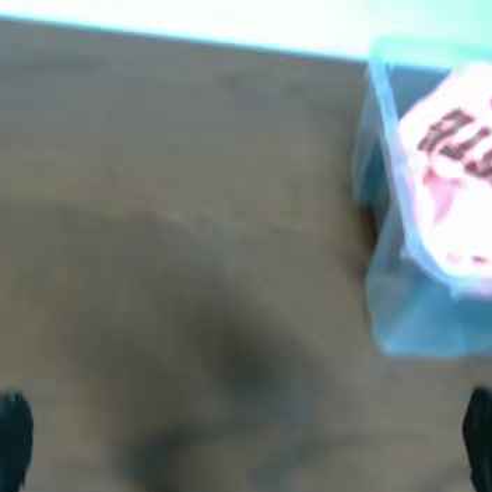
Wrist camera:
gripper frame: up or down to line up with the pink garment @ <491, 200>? down
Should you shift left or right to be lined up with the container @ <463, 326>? right
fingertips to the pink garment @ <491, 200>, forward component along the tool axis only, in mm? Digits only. 210
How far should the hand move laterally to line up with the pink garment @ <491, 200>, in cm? 16.6 to the right
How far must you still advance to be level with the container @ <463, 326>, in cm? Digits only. 19.9
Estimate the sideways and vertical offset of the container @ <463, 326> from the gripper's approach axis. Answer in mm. 163 to the right and 121 down
